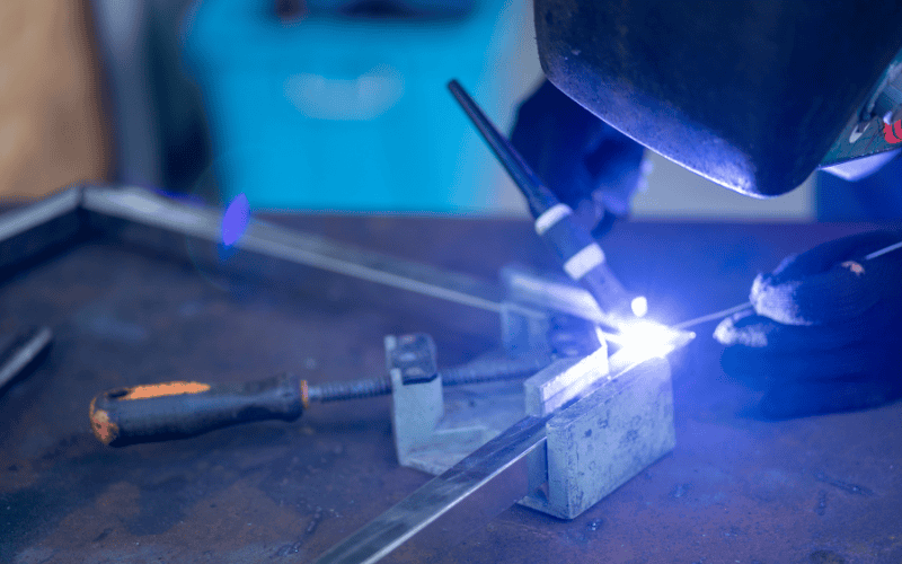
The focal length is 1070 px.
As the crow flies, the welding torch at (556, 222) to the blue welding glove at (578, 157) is 15.1 cm.
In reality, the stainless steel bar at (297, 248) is 2.0 cm wide.
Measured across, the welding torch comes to 2.2 cm.
